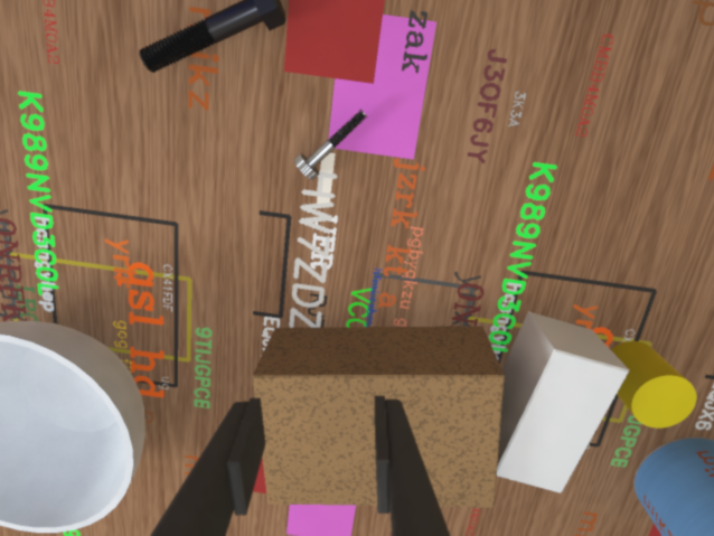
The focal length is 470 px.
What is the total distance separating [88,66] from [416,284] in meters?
0.17

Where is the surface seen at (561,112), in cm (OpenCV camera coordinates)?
(8.6, -6.6, 20.0)

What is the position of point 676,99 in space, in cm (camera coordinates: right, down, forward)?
(13.2, -7.0, 19.6)

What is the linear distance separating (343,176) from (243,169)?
0.04 meters

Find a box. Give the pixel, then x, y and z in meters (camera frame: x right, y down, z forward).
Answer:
(338, 412), at (-0.008, 0.061, 0.200)

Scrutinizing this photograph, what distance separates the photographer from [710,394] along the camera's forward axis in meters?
0.24

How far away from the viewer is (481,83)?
198 millimetres

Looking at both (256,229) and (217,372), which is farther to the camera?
(217,372)

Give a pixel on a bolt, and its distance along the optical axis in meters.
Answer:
(327, 147), 0.201 meters

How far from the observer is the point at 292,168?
21.3 cm

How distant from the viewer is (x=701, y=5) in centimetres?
18.4

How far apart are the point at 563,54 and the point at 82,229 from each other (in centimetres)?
23.0

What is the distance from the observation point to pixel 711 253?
21.6 centimetres

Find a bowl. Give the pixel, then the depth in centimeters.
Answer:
(63,428), 26.1 centimeters

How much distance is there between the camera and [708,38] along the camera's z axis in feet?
0.62

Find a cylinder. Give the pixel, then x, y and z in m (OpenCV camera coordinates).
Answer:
[653, 386], at (0.128, 0.051, 0.205)

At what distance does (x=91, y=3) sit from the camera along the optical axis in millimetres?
195

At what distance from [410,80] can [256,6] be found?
0.218 feet

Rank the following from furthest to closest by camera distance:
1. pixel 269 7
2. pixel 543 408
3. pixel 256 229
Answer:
1. pixel 256 229
2. pixel 543 408
3. pixel 269 7

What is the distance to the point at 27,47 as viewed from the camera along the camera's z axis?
202mm

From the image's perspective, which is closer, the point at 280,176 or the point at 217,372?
the point at 280,176
